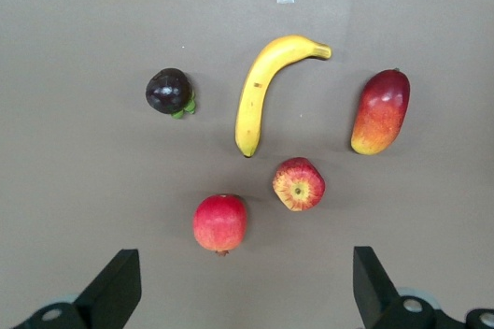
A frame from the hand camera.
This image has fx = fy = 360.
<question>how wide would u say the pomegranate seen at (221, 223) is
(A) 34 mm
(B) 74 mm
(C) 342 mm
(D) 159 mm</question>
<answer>(B)</answer>
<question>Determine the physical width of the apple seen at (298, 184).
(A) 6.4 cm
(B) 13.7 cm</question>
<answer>(A)</answer>
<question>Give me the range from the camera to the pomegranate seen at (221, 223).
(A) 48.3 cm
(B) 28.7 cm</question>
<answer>(A)</answer>
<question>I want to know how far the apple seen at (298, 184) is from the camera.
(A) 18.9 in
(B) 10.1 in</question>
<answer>(A)</answer>
